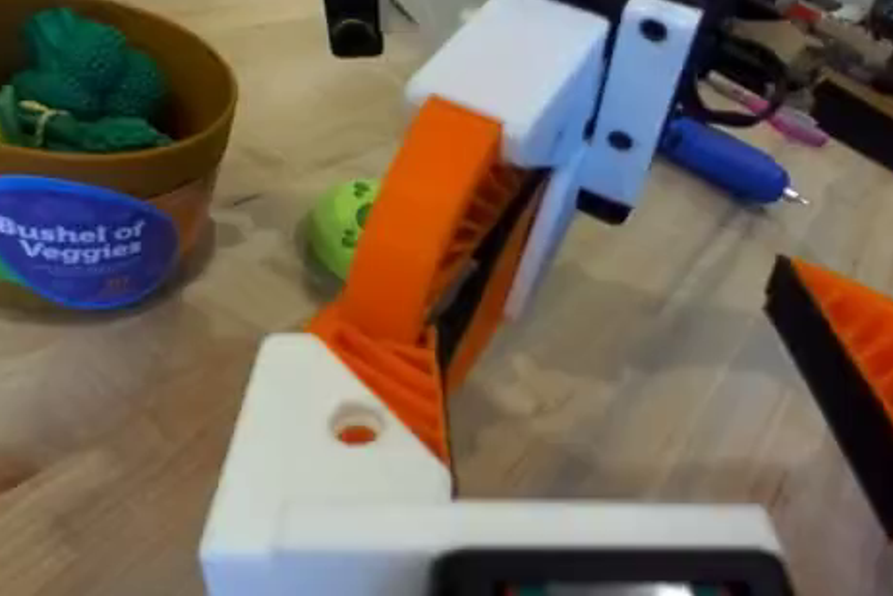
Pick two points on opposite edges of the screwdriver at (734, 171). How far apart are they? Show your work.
Physical span ≈ 4.4 cm
Opposite edges: (725, 190), (748, 146)
Span in the image = √((748 − 725)² + (190 − 146)²) = 50 px
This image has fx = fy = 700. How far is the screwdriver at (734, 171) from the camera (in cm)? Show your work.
Depth = focal length × physical span / span in the image = 700 × 4.4 / 50 = 61.6 cm
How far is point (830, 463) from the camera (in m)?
0.416
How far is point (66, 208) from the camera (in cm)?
26.7
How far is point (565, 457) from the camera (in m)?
0.352
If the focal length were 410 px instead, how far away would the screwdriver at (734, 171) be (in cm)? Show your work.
Depth = focal length × physical span / span in the image = 410 × 4.4 / 50 = 36.1 cm
